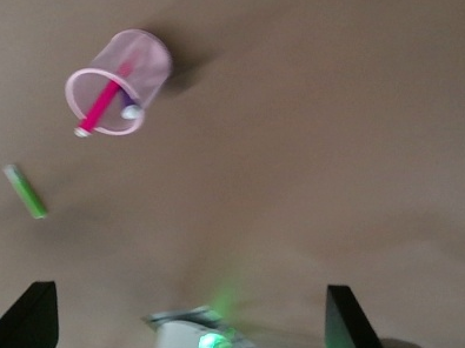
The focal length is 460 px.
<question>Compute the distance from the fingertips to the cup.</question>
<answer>~363 mm</answer>
